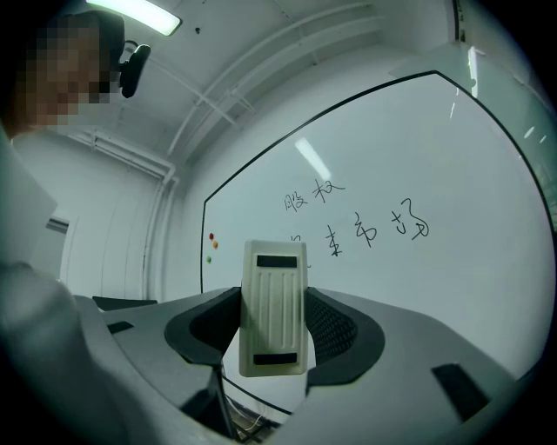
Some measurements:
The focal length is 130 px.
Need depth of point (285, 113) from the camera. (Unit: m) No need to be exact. 1.04
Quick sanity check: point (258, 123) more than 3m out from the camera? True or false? false
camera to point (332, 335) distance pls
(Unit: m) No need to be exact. 0.06
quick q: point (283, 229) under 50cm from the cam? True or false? true
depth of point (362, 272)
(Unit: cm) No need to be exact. 21
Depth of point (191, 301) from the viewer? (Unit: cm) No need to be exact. 7
